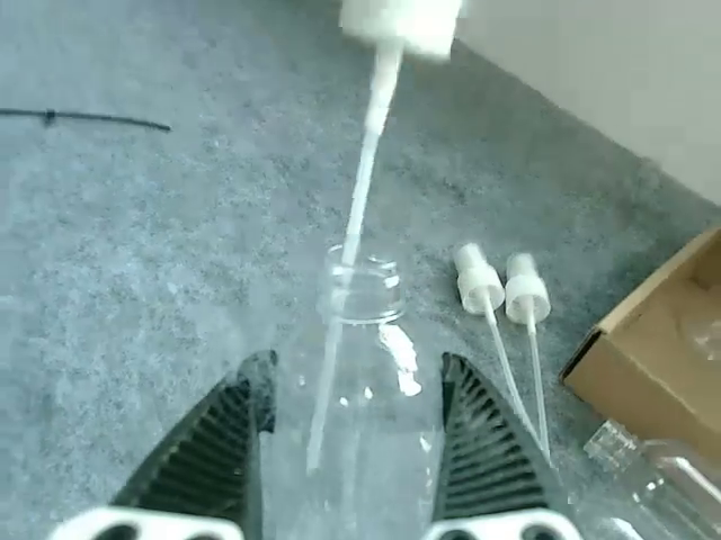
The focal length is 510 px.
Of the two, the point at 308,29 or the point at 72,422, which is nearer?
the point at 72,422

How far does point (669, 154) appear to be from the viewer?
42.3 centimetres

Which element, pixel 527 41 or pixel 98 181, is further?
pixel 527 41

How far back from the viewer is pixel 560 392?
25.1 centimetres

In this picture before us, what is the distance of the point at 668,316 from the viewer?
0.301 meters

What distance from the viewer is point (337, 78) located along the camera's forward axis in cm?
44.4

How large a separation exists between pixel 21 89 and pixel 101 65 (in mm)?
61

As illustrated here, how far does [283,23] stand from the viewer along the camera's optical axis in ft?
1.655

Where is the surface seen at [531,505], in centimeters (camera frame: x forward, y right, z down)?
(8.0, 2.5, 3.7)

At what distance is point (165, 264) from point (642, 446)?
9.30 inches

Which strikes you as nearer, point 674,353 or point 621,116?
point 674,353

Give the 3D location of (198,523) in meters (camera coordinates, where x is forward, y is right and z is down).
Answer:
(0.073, -0.025, 0.036)

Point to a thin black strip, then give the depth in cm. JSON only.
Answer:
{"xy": [85, 116], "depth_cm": 34.3}

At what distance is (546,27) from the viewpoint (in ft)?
1.545

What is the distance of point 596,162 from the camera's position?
421 mm

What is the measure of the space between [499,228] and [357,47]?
267 millimetres

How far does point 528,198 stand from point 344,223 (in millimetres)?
143

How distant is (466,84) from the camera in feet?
1.574

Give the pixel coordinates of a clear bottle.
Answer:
(363, 339)
